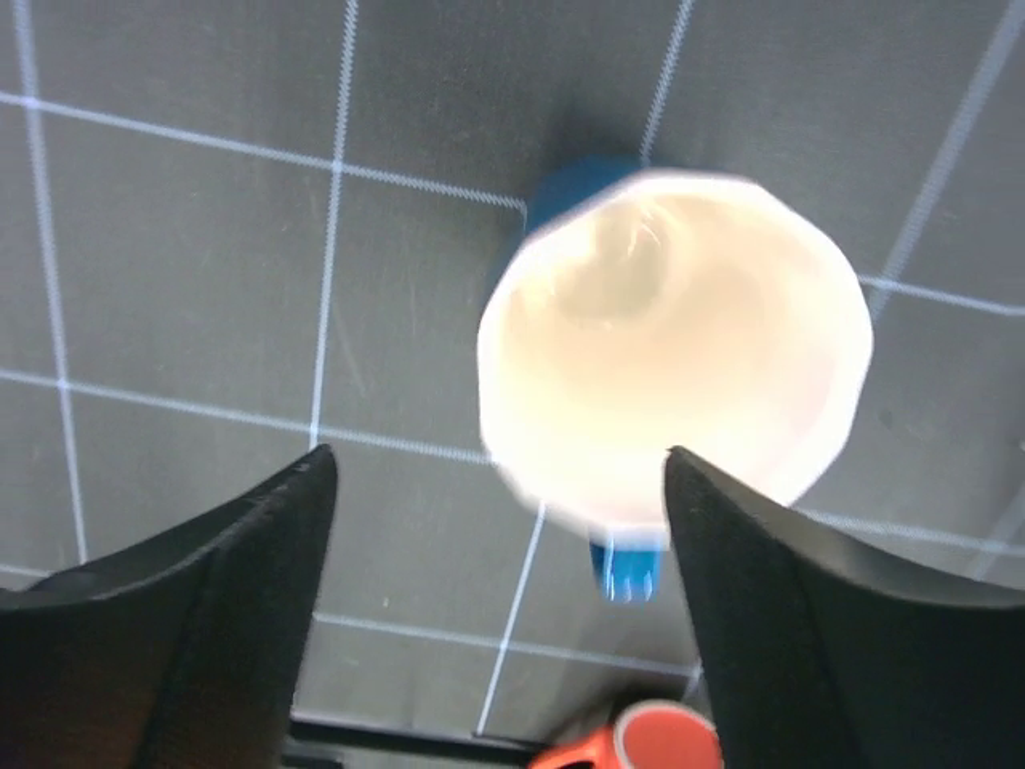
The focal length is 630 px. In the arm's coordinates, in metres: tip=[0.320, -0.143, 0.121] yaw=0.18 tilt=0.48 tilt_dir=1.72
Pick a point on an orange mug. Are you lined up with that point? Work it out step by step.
Orange mug: pixel (657, 736)
Where the gripper would land: (499, 464)
Error right in the image ≈ 0.078 m
Error up in the image ≈ -0.208 m
Image right, in the arm's axes = (cos(yaw), sin(yaw)) = (cos(0.18), sin(0.18)) = (0.984, 0.179)
Image up, in the arm's axes = (-sin(yaw), cos(yaw)) = (-0.179, 0.984)
Move = error right * image right + error up * image up = 0.078 * (0.984, 0.179) + (-0.208) * (-0.179, 0.984) = (0.114, -0.191) m
New position = tip + move = (0.320, -0.143) + (0.114, -0.191) = (0.434, -0.334) m
Distance to move = sqrt(0.114^2 + (-0.191)^2) = 0.222 m
Lined up (within 0.02 m)? 0.222 >= 0.02, so no
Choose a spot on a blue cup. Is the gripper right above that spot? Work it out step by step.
Blue cup: pixel (625, 567)
Where the gripper would land: (499, 464)
Error right in the image ≈ 0.031 m
Error up in the image ≈ -0.030 m
Image right, in the arm's axes = (cos(yaw), sin(yaw)) = (cos(0.18), sin(0.18)) = (0.984, 0.179)
Image up, in the arm's axes = (-sin(yaw), cos(yaw)) = (-0.179, 0.984)
Move = error right * image right + error up * image up = 0.031 * (0.984, 0.179) + (-0.030) * (-0.179, 0.984) = (0.036, -0.024) m
New position = tip + move = (0.320, -0.143) + (0.036, -0.024) = (0.356, -0.167) m
Distance to move = sqrt(0.036^2 + (-0.024)^2) = 0.043 m
Lined up (within 0.02 m)? 0.043 >= 0.02, so no
